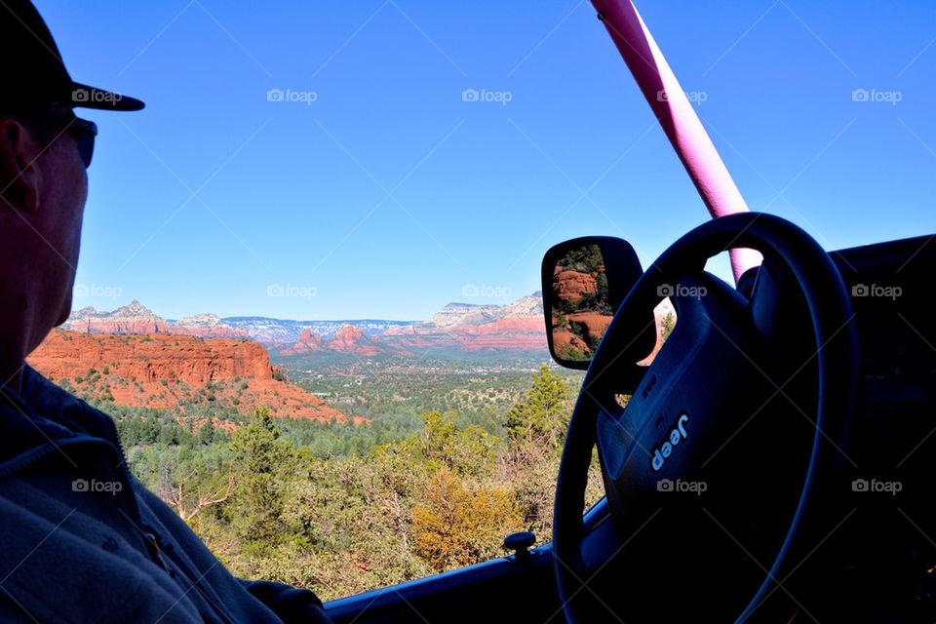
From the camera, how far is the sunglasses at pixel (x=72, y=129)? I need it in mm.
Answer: Depth: 1160 millimeters.
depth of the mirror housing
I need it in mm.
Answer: Depth: 1591 millimeters.
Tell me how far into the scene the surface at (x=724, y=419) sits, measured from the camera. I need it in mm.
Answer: The surface at (x=724, y=419) sits about 1040 millimeters away.
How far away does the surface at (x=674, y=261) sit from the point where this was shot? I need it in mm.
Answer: About 1210 millimeters.
